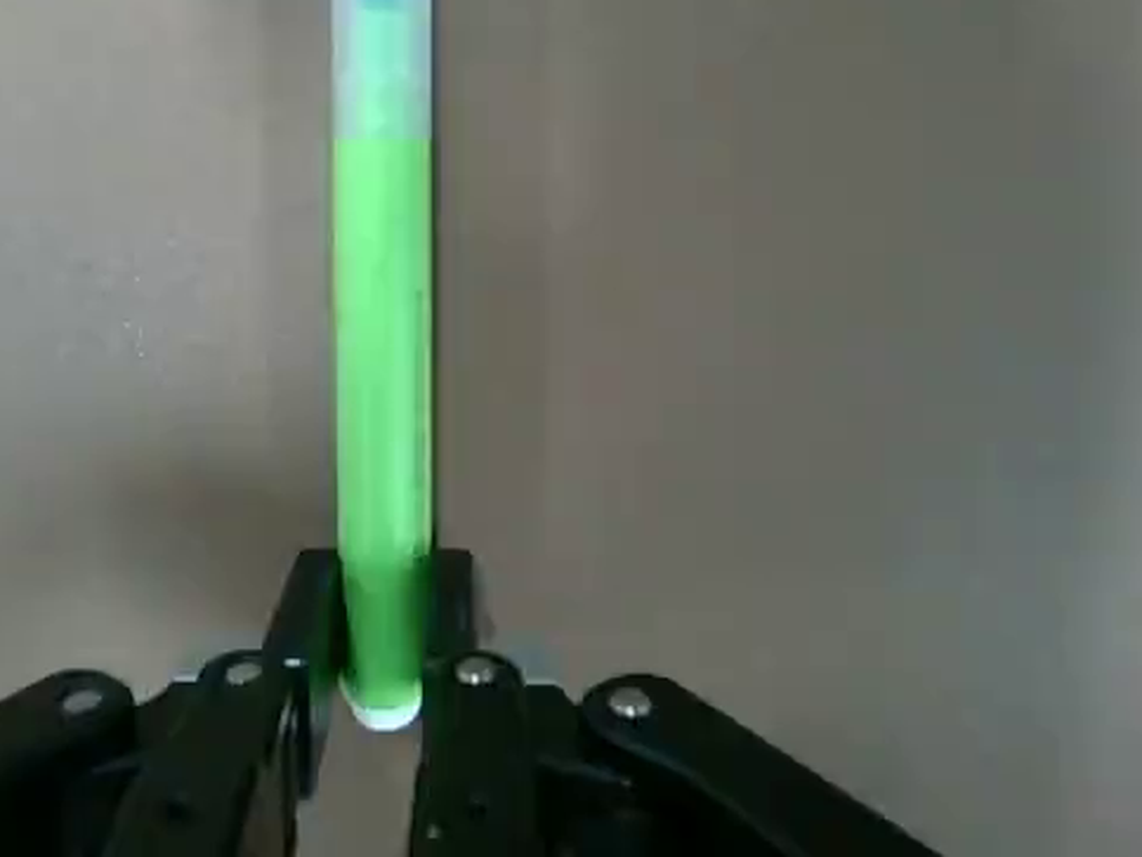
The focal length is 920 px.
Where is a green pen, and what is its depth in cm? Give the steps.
Position in the image: (381, 315)
Endpoints: (331, 315), (432, 315)
Size in pixels = 432 - 331 = 101 px
Actual size: about 1.6 cm
Distance = focal length * actual size / size in pixels = 920 * 1.6 / 101 = 14.6 cm
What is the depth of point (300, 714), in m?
0.12
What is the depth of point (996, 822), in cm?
17.1
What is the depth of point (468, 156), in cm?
15.1
